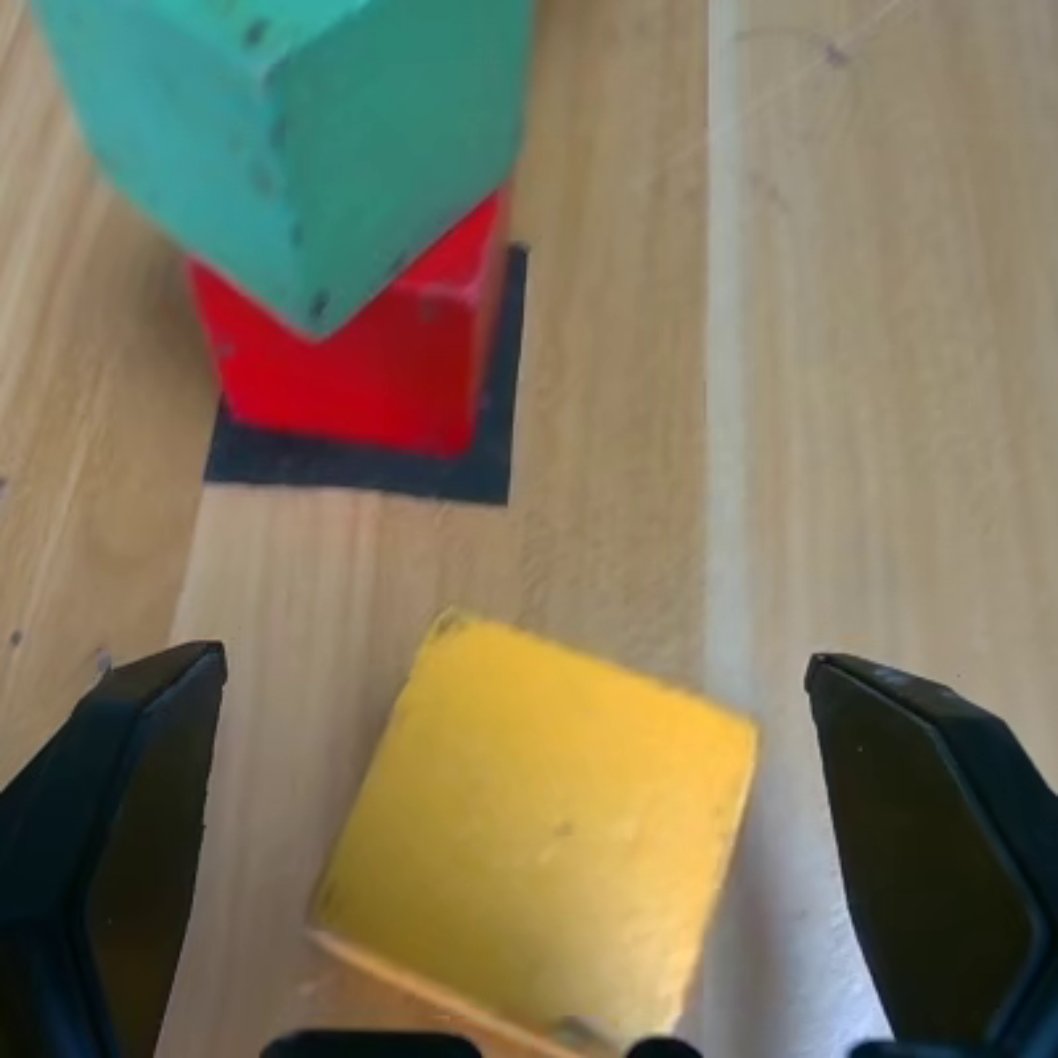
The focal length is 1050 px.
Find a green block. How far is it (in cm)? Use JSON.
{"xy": [305, 138], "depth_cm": 10.5}
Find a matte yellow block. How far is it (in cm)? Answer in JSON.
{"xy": [535, 847], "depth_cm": 10.9}
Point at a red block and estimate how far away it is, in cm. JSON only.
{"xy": [392, 382], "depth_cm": 15.6}
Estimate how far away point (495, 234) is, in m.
0.145
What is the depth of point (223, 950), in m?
0.143
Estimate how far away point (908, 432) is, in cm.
17.3
